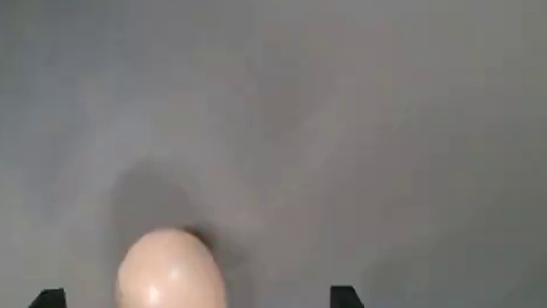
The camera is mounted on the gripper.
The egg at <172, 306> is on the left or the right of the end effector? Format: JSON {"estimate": "left"}
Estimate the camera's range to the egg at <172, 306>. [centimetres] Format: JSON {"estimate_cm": 15.4}
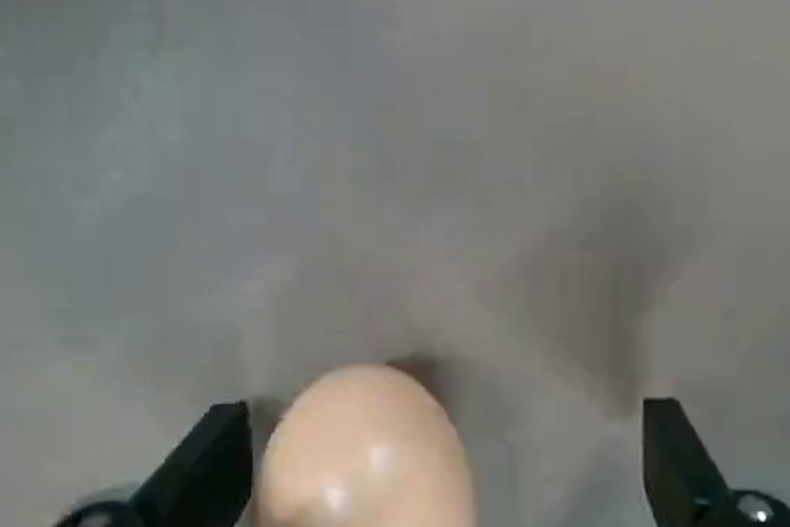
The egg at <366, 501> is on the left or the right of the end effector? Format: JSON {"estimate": "left"}
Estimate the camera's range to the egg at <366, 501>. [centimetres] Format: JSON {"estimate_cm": 11.9}
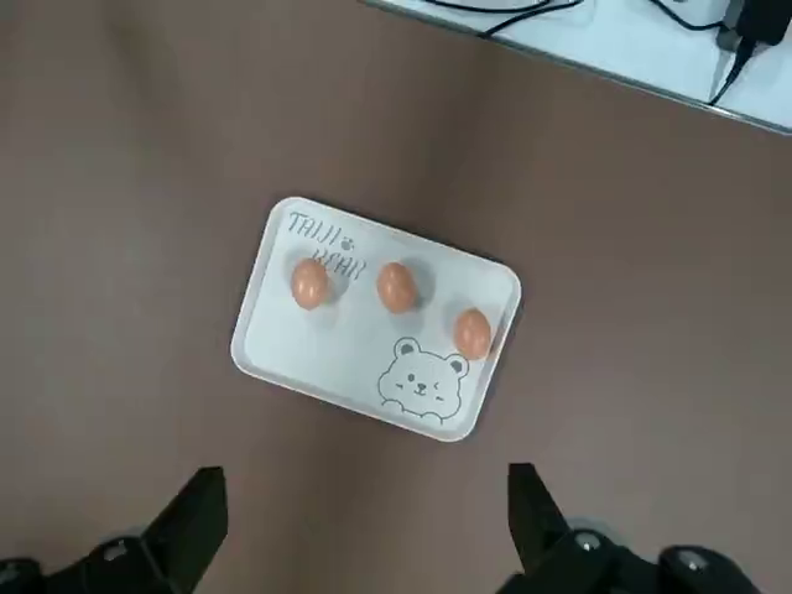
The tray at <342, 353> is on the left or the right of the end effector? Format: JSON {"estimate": "left"}
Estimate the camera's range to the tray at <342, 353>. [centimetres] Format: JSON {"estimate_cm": 58.2}
